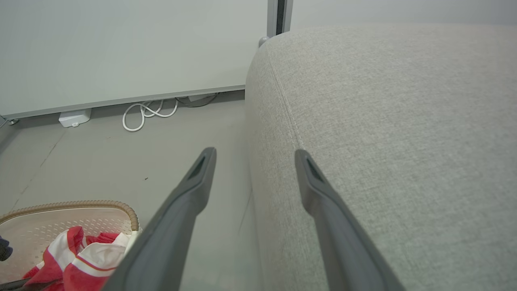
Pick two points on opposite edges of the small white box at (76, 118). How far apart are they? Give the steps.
Physical span ≈ 9.9 cm
Opposite edges: (59, 121), (89, 116)
Span in pixels = √((89 - 59)² + (121 - 116)²) = 30 px
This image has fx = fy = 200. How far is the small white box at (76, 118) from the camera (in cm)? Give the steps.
Depth = focal length · physical span / span in pixels = 200 · 9.9 / 30 = 66.0 cm
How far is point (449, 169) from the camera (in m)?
0.128
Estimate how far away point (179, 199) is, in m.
0.071
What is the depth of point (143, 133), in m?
0.660
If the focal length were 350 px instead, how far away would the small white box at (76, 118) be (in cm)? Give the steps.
Depth = focal length · physical span / span in pixels = 350 · 9.9 / 30 = 115.5 cm
